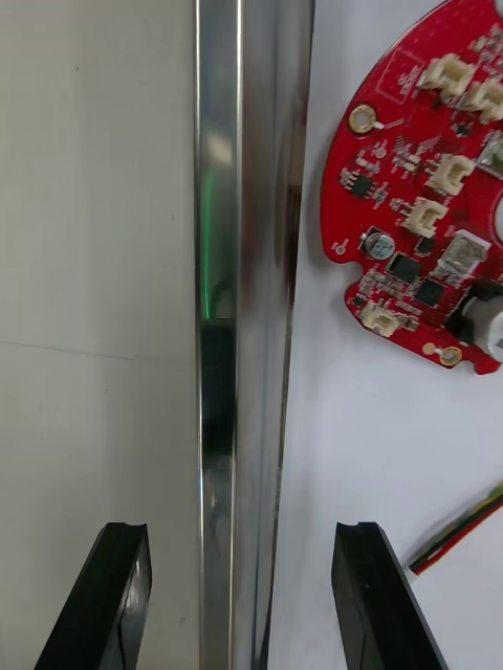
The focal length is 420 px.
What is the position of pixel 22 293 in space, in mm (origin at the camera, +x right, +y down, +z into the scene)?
(-79, -15, 147)

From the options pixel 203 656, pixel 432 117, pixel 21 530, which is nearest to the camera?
pixel 432 117

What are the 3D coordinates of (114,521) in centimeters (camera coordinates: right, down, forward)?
(-5.3, 7.8, 17.0)

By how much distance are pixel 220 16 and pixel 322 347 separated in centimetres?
8.8

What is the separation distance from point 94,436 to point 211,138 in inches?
4.69

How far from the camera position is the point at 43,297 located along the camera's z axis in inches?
5.74

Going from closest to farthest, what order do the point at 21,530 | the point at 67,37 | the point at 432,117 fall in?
the point at 432,117 → the point at 67,37 → the point at 21,530

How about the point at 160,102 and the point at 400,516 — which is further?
the point at 400,516

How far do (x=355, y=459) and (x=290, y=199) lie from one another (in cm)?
8.7

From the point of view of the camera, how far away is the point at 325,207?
105 millimetres

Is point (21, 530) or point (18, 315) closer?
point (18, 315)

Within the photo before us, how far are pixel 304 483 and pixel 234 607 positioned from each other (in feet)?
0.149

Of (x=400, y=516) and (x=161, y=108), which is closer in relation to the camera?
(x=161, y=108)

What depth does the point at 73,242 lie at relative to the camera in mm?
138

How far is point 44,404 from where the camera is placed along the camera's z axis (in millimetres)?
160

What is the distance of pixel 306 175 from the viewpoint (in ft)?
0.379

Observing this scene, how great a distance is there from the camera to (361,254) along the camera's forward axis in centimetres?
10.9

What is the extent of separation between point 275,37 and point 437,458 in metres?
0.128

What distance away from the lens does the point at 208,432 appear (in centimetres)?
11.1

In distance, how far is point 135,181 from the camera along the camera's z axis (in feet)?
0.420

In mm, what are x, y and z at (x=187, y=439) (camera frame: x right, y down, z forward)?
(-20, 39, 152)

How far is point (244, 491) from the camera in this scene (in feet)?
0.398

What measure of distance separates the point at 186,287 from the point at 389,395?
7.3 centimetres
